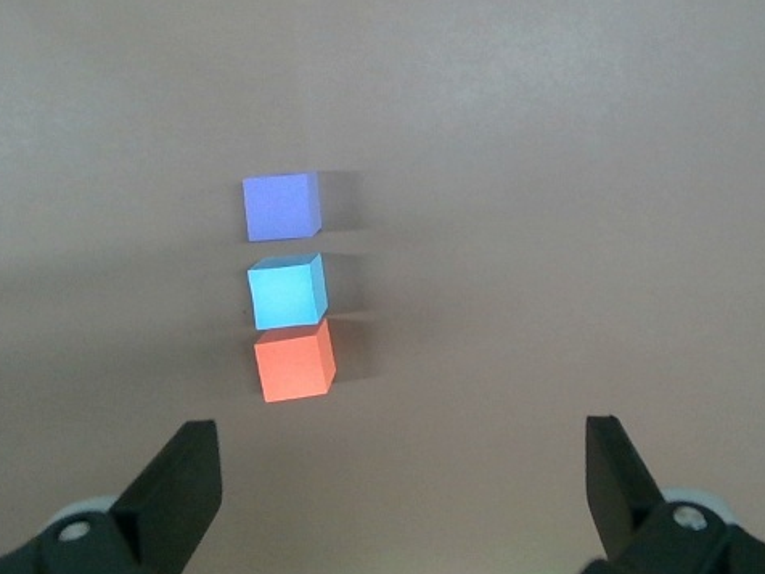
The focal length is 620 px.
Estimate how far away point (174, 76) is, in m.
0.633
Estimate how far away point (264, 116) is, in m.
0.639
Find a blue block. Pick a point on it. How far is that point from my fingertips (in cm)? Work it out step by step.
Where the fingertips would meet: at (403, 428), depth ≈ 16.4 cm
Blue block: at (288, 287), depth ≈ 61.0 cm
Ahead = object depth − fingertip depth = 61.0 − 16.4 = 44.6 cm
Right of the fingertips ≈ -14.2 cm
Down from the fingertips ≈ 2.4 cm
Total distance = √(ahead² + right² + down²) = √(44.6² + (-14.2)² + 2.4²) = 46.9 cm
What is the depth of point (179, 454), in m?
0.138
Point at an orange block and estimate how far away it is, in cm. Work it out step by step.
Location: (296, 356)
Edge pixels: (259, 369), (332, 354)
Size in pixels = √((332 − 259)² + (369 − 354)²) = 75 px
Actual size ≈ 7.2 cm
Depth = focal length × actual size ÷ size in pixels = 620 × 7.2 ÷ 75 = 59.5 cm
